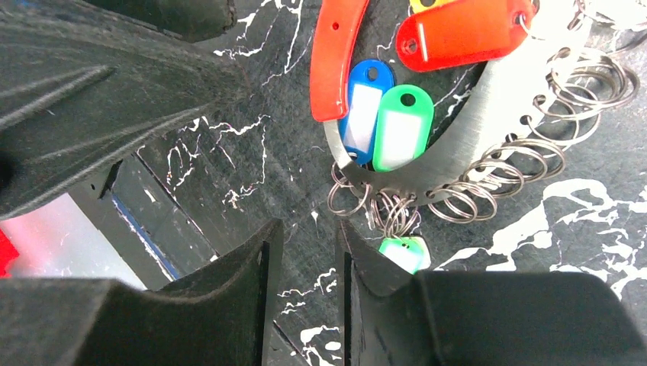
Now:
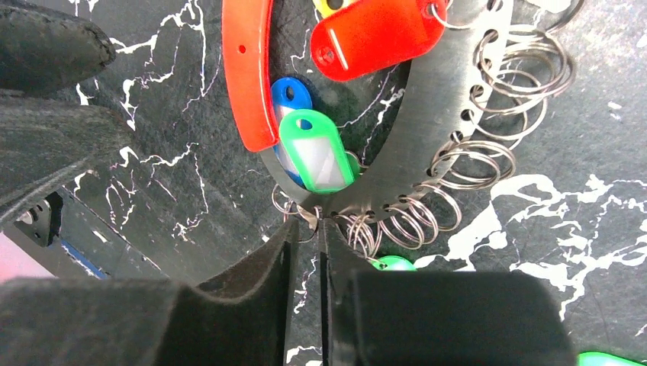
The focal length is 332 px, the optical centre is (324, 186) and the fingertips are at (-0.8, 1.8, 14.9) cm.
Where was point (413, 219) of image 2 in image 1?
[454, 207]
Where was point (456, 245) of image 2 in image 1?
[500, 240]
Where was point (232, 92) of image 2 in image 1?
[315, 67]
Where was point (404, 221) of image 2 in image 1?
[444, 208]
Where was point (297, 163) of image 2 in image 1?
[379, 138]
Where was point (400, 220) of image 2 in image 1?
[440, 207]
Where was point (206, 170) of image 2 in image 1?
[271, 142]
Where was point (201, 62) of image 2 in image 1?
[291, 42]
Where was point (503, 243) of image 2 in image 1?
[547, 243]
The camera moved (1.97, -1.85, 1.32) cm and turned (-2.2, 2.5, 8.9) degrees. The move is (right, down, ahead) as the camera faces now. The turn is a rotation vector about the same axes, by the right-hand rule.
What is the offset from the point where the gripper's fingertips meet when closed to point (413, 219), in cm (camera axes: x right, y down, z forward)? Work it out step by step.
Same point in image 1: (454, 207)
Lens distortion: small
Corrected for the turn = (454, 207) rotated by (2.2, -2.5, -8.9) degrees = (438, 175)
Parallax in y = 175 − 219 = -44 px
Pixels from centre = 175 − 186 = -11 px
Depth = (focal length × move down − pixels from centre × move ahead) ÷ parallax = (332 × (-1.85) − (-11) × 1.32) ÷ (-44) = (-614.2 − (-14.52)) ÷ (-44) = -599.68 ÷ (-44) = 13.6 cm
Right of the camera = (x − centre x) × depth ÷ focal length = (413 − 324) × 13.6 ÷ 332 = 3.6 cm
Down from the camera = (y − centre y) × depth ÷ focal length = (219 − 186) × 13.6 ÷ 332 = 1.4 cm
From the fingertips = (right, down, depth) − fingertips = (3.6, 1.4, 13.6) − (-0.8, 1.8, 14.9) = (4.4, -0.4, -1.3) cm
If I closed now, would that point be between the fingertips? maybe
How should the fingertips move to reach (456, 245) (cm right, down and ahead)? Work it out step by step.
Same point in image 1: (500, 240)
Lens distortion: small
Corrected for the turn = (500, 240) rotated by (2.2, -2.5, -8.9) degrees = (486, 200)
Parallax in y = 200 − 245 = -45 px
Pixels from centre = 200 − 186 = 14 px
Depth = (focal length × move down − pixels from centre × move ahead) ÷ parallax = (332 × (-1.85) − 14 × 1.32) ÷ (-45) = (-614.2 − 18.48) ÷ (-45) = -632.68 ÷ (-45) = 14.1 cm
Right of the camera = (x − centre x) × depth ÷ focal length = (456 − 324) × 14.1 ÷ 332 = 5.6 cm
Down from the camera = (y − centre y) × depth ÷ focal length = (245 − 186) × 14.1 ÷ 332 = 2.5 cm
From the fingertips = (right, down, depth) − fingertips = (5.6, 2.5, 14.1) − (-0.8, 1.8, 14.9) = (6.4, 0.7, -0.8) cm
If I closed now, would that point be between the fingertips? no
